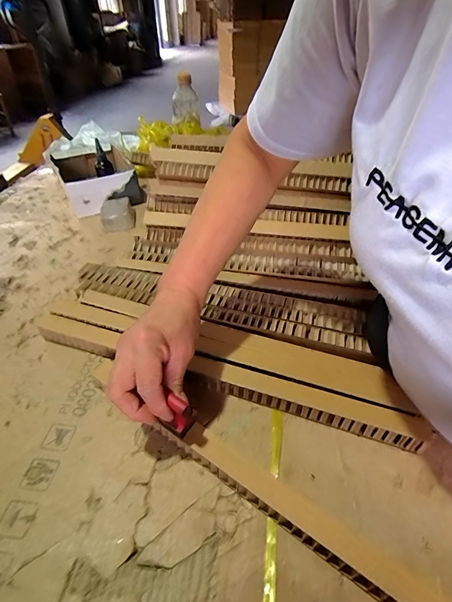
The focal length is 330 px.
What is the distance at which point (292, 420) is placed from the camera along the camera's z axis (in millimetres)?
373

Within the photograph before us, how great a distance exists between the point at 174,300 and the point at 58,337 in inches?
8.58

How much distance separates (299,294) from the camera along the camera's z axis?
0.511 m

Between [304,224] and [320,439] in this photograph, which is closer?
[320,439]

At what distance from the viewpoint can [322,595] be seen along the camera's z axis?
0.265m

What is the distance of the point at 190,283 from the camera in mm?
352

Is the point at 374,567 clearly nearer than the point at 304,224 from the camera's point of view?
Yes

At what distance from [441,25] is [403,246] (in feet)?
0.393

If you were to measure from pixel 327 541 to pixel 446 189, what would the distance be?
29.0 centimetres

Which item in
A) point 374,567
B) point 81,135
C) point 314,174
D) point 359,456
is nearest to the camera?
point 374,567

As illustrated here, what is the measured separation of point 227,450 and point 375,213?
0.261 m

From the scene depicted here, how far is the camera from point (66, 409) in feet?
1.262

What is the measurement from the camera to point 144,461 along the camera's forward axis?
0.342 meters

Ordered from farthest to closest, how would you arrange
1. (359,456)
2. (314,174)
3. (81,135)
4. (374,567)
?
(81,135) → (314,174) → (359,456) → (374,567)

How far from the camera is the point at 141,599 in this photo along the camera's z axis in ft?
0.860

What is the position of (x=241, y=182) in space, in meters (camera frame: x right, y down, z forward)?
(0.017, -0.135, 0.374)

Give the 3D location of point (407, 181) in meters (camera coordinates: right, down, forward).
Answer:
(0.115, -0.076, 0.209)

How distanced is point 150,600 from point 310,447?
0.638 ft

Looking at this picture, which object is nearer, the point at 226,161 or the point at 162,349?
the point at 162,349

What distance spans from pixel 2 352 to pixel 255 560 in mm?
402

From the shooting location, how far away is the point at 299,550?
0.935 ft

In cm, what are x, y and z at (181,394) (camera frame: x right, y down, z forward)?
(-4.4, 9.3, 32.5)

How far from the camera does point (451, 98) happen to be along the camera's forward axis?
0.177 meters
